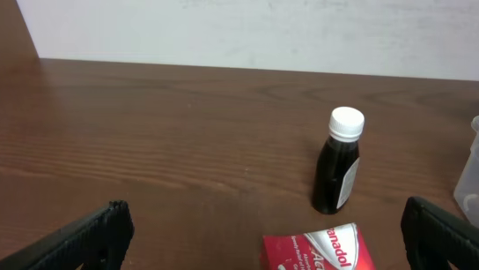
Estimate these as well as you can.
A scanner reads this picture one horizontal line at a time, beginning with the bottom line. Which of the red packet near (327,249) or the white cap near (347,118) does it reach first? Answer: the red packet
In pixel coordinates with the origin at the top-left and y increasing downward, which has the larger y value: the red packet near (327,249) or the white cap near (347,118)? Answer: the red packet
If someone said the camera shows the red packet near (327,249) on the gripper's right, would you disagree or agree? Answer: agree
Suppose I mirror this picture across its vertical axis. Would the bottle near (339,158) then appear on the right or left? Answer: left
